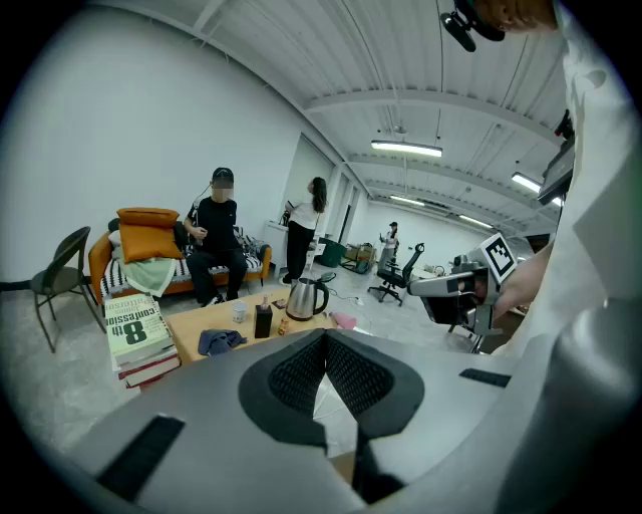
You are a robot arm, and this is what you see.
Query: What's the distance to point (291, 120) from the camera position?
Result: 198.5cm.
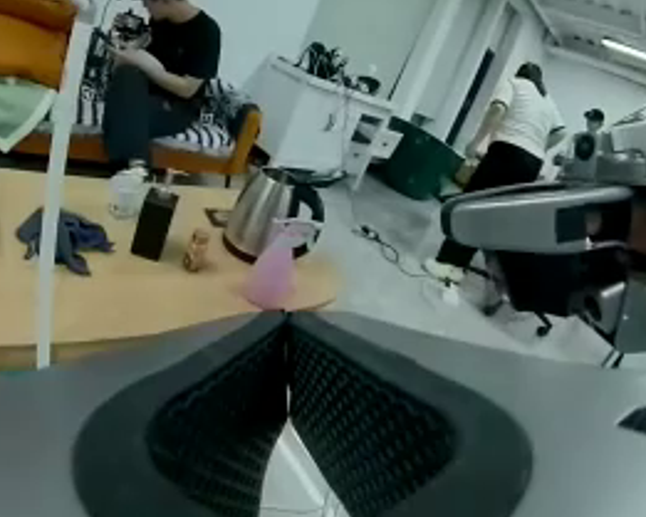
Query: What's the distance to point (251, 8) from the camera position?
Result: 197.1cm.
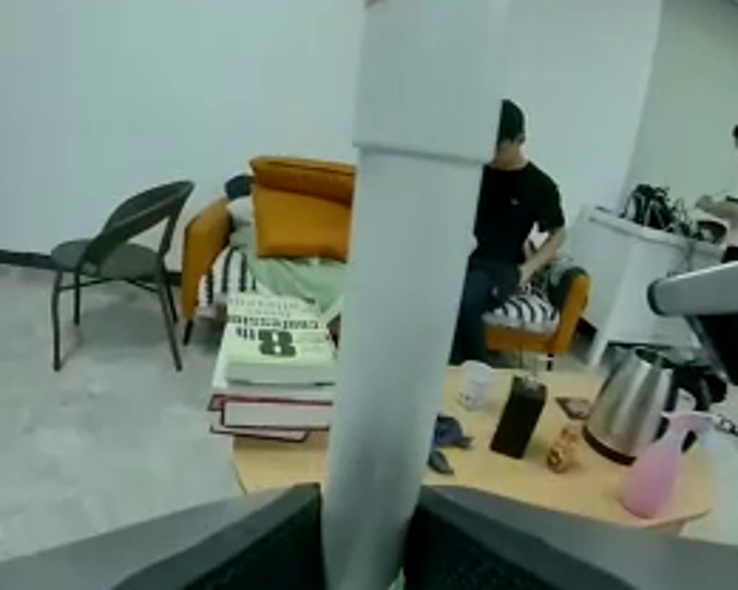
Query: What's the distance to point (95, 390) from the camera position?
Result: 129.9cm.
